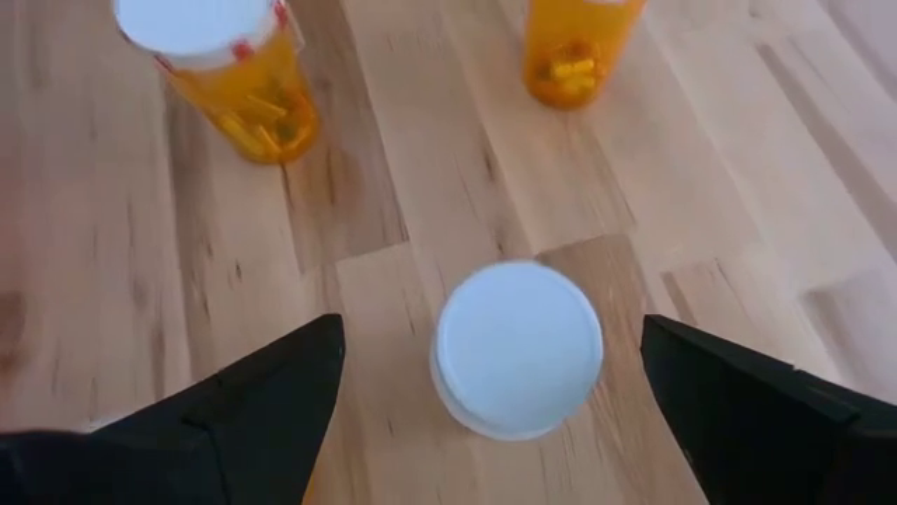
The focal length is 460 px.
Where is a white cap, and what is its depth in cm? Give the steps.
Position in the image: (519, 351)
Endpoints: (442, 314), (590, 389)
Apparent size = √((590 - 442)² + (389 - 314)²) = 166 px
Actual size ≈ 3.4 cm
Depth = focal length × actual size / apparent size = 460 × 3.4 / 166 = 9.4 cm
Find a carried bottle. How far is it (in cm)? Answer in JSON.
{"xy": [578, 28], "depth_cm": 16.0}
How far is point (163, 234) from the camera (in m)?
0.18
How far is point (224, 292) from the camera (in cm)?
17.0
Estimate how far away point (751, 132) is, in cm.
19.5
